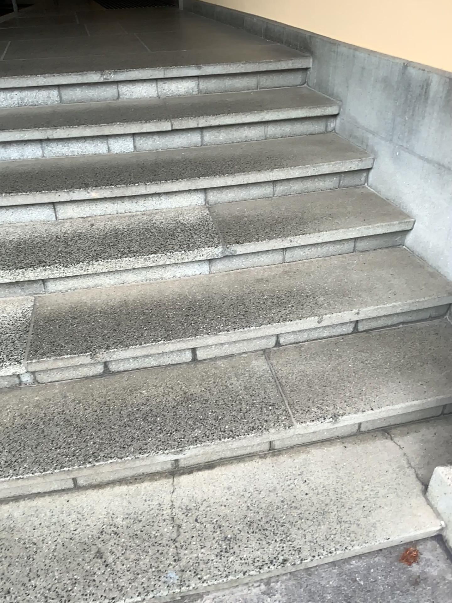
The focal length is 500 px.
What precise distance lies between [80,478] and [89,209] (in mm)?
1039

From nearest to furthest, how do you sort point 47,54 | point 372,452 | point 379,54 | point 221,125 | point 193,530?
point 193,530, point 372,452, point 379,54, point 221,125, point 47,54

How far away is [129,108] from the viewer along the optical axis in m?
2.31

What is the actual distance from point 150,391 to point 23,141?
49.9 inches

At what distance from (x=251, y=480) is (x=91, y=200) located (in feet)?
4.03

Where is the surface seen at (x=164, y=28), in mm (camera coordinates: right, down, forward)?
(-394, -1745, 3268)

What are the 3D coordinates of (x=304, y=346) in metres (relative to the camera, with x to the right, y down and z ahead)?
(0.29, 0.19, 1.82)

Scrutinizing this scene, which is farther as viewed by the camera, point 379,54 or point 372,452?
point 379,54

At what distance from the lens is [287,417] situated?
1.55 metres

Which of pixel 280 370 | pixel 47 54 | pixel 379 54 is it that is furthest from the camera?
pixel 47 54

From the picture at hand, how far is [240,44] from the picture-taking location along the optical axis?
293 centimetres

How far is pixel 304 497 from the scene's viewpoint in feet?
4.83

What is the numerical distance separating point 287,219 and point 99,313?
0.84m

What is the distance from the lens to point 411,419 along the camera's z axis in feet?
5.45

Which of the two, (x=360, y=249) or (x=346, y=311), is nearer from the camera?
(x=346, y=311)

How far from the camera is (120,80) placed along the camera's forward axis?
2.38 metres

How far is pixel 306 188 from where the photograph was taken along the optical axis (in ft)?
7.20

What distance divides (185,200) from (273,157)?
1.46 feet

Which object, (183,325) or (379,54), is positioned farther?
(379,54)

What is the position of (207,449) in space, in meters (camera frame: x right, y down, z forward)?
(-0.05, 0.46, 1.49)

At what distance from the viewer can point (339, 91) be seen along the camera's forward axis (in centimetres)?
230

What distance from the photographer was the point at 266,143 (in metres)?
2.30

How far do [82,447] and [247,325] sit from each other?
65cm
